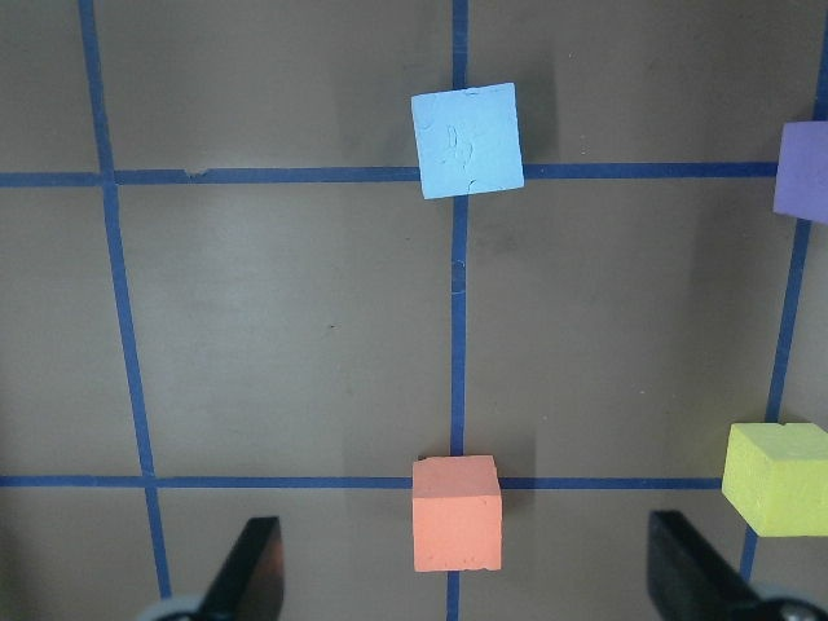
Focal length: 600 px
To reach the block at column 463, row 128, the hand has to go right.
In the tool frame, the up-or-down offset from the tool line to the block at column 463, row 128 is 141mm up.
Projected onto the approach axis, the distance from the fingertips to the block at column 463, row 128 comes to 204mm.
